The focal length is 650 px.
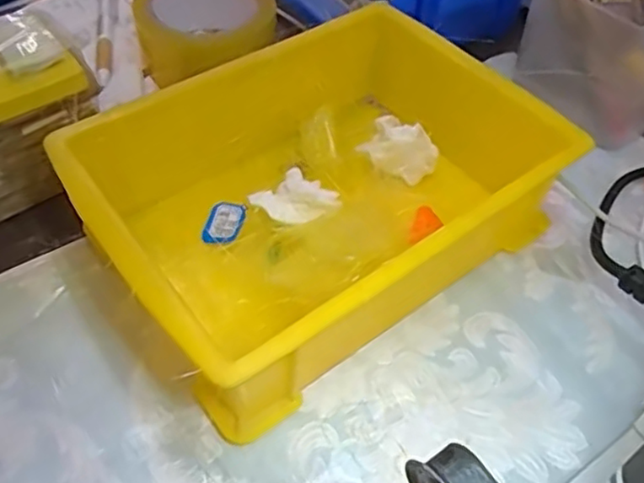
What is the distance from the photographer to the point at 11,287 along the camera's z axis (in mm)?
364

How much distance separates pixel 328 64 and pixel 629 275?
0.214 metres

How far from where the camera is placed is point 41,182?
0.394 meters

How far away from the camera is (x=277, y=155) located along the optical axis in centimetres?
43.4

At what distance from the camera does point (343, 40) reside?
1.333 ft

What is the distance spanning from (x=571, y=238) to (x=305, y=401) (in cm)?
19.7

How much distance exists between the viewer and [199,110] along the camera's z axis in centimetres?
37.8

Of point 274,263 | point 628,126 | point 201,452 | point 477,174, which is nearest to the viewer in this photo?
point 201,452

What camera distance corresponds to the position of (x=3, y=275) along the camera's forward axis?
368 mm

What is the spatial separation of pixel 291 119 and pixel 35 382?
0.215 meters

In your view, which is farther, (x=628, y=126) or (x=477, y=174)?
(x=628, y=126)

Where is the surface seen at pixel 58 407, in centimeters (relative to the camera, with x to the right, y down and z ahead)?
(-12.9, 8.1, 32.1)

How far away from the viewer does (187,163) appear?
0.400 meters

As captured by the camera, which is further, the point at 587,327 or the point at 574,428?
the point at 587,327

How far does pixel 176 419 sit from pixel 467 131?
0.237m

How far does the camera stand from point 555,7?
0.426 metres

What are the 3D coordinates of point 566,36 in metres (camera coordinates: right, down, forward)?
(0.167, -0.140, 0.435)

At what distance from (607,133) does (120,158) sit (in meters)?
0.321

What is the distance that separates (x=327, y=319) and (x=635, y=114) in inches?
11.41

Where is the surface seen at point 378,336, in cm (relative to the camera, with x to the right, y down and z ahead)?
(3.0, 5.0, 35.1)

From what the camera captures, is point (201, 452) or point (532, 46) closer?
point (201, 452)

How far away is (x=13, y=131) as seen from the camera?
350mm

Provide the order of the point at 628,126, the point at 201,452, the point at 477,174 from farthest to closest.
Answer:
1. the point at 628,126
2. the point at 477,174
3. the point at 201,452
